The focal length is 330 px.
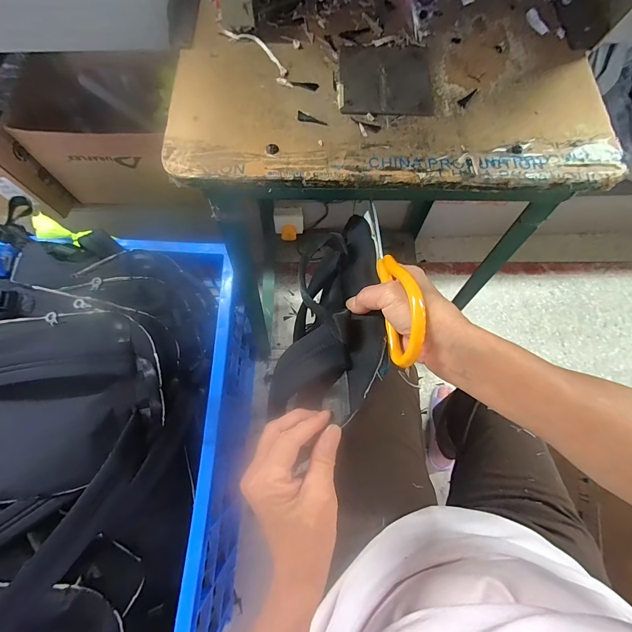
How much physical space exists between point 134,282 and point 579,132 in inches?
27.79

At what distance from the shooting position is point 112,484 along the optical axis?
18.26 inches

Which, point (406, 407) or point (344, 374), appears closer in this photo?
point (344, 374)

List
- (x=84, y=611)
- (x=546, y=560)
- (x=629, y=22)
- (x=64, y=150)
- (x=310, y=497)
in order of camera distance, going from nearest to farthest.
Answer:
(x=310, y=497), (x=546, y=560), (x=84, y=611), (x=629, y=22), (x=64, y=150)

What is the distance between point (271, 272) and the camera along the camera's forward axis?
43.25 inches

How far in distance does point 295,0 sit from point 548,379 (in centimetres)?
51.3

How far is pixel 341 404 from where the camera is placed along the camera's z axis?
27.1 centimetres

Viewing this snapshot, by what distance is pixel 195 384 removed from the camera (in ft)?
2.070

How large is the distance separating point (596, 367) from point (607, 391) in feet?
3.470

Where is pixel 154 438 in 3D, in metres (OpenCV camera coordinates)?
(-0.269, 0.204, 0.547)

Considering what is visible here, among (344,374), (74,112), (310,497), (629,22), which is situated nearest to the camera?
(310,497)

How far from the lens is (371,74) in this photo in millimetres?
374

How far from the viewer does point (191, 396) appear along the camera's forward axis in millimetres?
625

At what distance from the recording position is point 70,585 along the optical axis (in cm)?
49.5

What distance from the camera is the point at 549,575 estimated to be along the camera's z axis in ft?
0.953

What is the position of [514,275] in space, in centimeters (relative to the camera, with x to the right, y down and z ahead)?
(69.7, -14.1, 115.1)

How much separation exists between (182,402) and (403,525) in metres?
0.435

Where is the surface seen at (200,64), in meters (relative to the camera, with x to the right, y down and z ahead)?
(-0.133, -0.290, 0.378)

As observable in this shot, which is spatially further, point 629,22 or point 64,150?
point 64,150

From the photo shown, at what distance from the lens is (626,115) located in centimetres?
81.4

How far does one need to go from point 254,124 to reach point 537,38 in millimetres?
366

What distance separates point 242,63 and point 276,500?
0.452 m

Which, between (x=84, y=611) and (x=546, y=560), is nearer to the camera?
(x=546, y=560)
